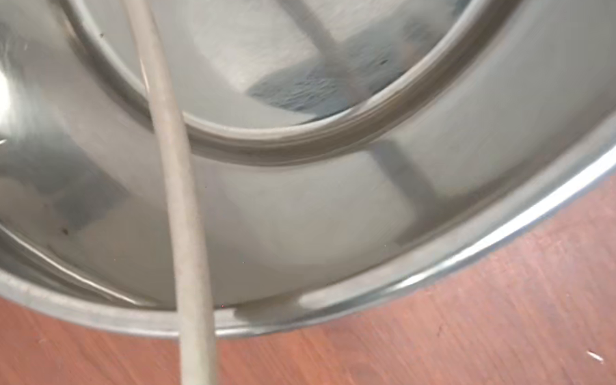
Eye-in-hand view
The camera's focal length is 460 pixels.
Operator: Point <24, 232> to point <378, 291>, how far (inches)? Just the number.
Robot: 4.8
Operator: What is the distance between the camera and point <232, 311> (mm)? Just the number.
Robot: 106
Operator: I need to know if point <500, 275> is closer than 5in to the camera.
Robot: no
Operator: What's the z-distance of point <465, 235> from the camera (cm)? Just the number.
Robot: 9.2
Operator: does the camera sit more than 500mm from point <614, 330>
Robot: no
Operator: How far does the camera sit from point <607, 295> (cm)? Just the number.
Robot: 27.0
